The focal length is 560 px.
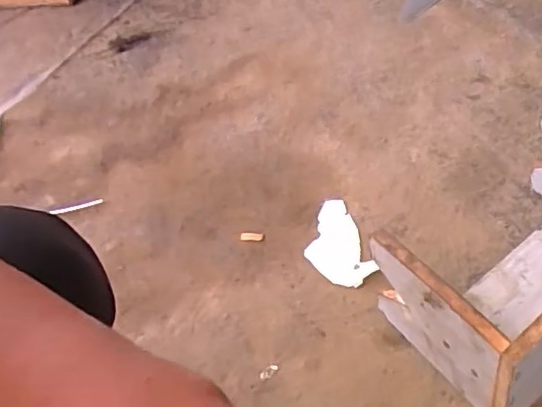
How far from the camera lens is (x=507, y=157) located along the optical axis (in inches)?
30.95

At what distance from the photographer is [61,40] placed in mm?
1238

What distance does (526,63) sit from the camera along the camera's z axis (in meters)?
0.919

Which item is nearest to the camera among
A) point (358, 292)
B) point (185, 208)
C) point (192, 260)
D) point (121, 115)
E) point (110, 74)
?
point (358, 292)

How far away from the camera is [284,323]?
71.0 cm

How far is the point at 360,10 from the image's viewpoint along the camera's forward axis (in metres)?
1.141

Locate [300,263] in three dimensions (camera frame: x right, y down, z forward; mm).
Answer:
(43, 78, 759)

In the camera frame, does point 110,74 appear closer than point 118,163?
No

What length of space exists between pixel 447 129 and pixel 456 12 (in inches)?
13.18

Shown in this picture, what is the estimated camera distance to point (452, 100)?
90.0cm

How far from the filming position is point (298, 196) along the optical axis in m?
0.827

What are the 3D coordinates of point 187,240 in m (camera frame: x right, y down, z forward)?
(-0.110, 0.049, 0.821)

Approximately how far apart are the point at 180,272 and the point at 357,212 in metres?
0.247

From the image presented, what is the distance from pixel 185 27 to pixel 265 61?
0.810ft

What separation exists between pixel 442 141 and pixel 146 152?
1.624 feet

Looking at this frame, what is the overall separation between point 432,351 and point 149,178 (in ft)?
1.719

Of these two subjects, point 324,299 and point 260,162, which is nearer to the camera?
point 324,299

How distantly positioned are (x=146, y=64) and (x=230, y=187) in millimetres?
387

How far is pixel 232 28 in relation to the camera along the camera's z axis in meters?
1.130

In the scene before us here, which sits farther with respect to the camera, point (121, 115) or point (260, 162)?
point (121, 115)

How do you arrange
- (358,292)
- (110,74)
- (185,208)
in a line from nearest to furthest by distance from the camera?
(358,292) < (185,208) < (110,74)

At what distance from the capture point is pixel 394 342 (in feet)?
2.156

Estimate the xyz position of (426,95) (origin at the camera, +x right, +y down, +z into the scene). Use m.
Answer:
(0.264, -0.182, 0.916)
